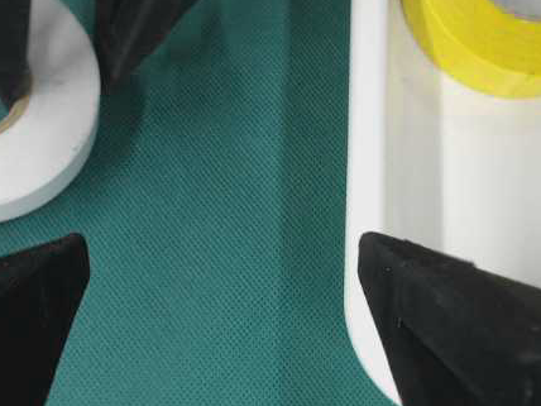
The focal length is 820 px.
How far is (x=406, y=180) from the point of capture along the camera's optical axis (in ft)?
0.898

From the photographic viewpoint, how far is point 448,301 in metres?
0.109

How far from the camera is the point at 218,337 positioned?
25.4 cm

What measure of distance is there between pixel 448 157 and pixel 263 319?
0.083 meters

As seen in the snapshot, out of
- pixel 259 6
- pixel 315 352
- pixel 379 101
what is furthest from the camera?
pixel 259 6

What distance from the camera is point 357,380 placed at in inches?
10.08

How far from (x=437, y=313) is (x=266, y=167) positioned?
0.160 meters

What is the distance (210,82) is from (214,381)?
98 mm

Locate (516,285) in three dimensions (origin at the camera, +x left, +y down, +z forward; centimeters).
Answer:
(-3.4, 1.1, 11.6)

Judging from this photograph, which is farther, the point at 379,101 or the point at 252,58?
the point at 252,58

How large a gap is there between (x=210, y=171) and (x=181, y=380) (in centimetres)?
6.7

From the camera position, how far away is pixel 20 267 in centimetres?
12.4

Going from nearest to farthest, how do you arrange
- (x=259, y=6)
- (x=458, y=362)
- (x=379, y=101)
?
1. (x=458, y=362)
2. (x=379, y=101)
3. (x=259, y=6)

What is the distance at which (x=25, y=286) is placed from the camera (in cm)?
12.1

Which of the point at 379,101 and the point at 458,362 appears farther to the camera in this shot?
the point at 379,101

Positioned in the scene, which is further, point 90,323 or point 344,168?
point 344,168

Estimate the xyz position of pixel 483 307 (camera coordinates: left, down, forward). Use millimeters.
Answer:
(-27, 13, 105)

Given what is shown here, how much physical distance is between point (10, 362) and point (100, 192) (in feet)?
0.445

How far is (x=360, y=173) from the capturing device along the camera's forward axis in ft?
0.754

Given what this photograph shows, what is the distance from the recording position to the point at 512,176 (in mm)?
279

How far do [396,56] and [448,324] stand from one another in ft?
0.617

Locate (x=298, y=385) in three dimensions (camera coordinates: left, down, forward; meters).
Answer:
(-0.009, 0.056, 0.253)

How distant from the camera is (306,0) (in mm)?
287
